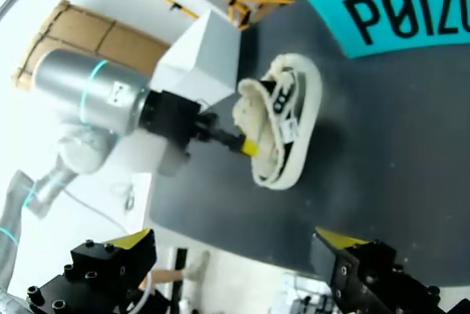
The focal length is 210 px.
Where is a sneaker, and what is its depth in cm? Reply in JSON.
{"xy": [275, 111], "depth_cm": 31.0}
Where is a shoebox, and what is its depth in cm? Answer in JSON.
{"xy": [389, 19], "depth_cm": 20.0}
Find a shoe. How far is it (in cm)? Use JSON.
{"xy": [195, 272], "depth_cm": 147.4}
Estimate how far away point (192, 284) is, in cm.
149.9
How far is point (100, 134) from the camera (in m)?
0.28
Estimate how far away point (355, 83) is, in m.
0.31
